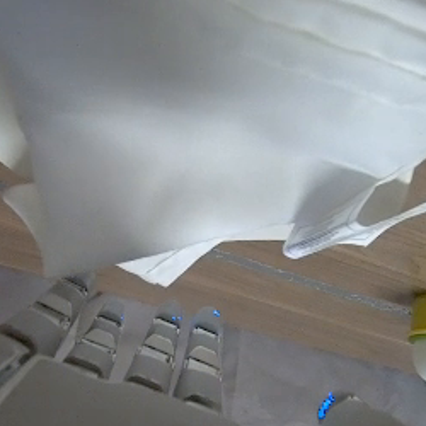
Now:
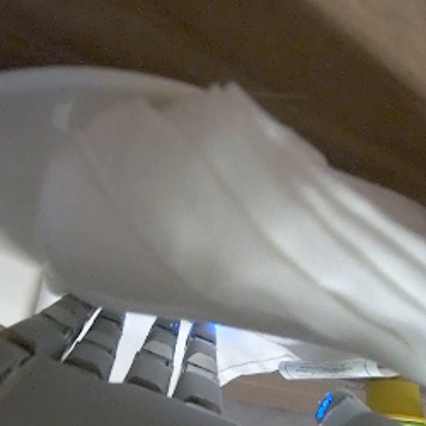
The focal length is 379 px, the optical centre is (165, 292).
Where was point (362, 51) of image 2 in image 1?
out of view
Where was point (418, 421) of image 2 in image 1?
out of view
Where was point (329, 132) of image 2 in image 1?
out of view
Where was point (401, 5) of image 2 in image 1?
out of view
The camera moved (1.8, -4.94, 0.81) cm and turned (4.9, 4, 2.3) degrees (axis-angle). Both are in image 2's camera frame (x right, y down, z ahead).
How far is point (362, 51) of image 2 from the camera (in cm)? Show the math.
Same point in image 1: out of view, so can't triangulate
Depth ≈ 8.0 cm
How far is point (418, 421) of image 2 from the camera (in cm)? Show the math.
Same point in image 1: out of view, so can't triangulate
Depth ≈ 32.8 cm
